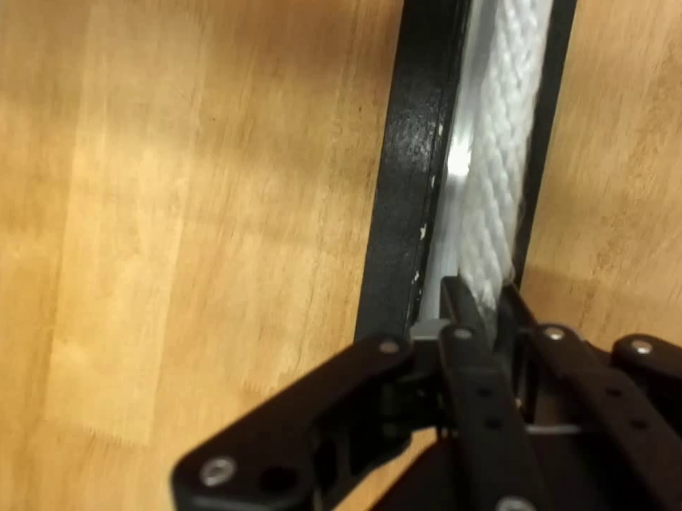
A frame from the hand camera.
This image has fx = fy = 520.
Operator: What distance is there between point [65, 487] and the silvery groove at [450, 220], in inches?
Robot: 12.7 inches.
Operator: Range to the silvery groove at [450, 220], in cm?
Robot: 21.8 centimeters.
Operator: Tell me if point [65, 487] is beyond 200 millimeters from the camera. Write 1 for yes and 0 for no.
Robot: 1
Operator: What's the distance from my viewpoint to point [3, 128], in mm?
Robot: 341 millimeters.
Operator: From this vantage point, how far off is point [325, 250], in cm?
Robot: 29.4 centimeters.
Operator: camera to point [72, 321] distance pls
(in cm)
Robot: 34.7 centimeters.
